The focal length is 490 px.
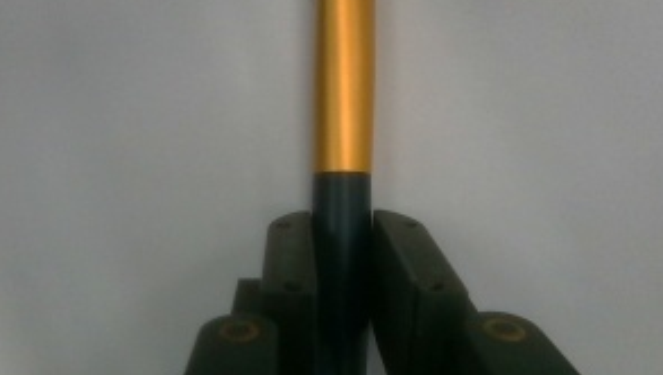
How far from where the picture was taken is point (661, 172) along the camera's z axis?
0.119m

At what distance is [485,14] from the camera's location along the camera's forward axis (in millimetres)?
122

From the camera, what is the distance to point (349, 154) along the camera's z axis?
0.293 feet

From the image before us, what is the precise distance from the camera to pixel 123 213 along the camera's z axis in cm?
11.2

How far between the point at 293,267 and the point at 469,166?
60 mm

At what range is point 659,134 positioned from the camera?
4.73 inches

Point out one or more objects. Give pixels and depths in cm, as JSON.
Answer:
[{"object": "makeup brush", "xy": [345, 96], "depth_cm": 8.9}]

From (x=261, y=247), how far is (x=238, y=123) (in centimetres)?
3.0

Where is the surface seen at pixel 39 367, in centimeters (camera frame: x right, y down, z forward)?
(-6.7, 4.1, 10.6)

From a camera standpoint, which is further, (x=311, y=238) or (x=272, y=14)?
(x=272, y=14)

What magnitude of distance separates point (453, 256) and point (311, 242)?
4.4 centimetres

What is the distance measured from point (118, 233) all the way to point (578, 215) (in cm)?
10.6

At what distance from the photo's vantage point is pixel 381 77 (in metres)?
0.119

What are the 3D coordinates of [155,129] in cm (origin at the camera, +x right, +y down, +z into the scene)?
(-4.2, -1.4, 11.5)

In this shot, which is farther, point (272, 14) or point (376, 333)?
point (272, 14)

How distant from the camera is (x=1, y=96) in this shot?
0.375ft

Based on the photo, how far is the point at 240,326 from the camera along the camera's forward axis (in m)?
0.065
